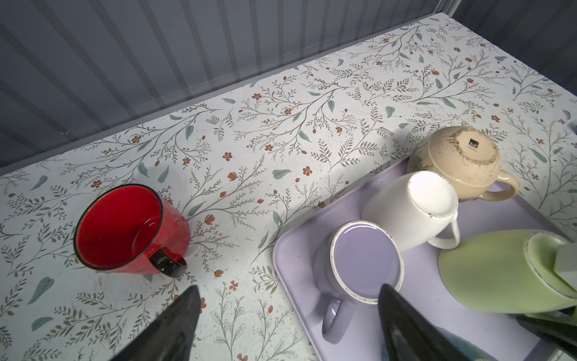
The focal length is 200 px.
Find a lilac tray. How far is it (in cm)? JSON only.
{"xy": [493, 331], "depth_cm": 24.8}
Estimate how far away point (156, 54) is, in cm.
35.7
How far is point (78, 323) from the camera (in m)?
0.248
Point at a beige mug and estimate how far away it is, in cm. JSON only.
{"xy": [457, 152], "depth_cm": 25.7}
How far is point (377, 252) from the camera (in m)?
0.205
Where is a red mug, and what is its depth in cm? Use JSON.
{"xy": [133, 232], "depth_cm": 28.1}
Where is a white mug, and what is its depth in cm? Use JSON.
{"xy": [413, 207], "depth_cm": 21.1}
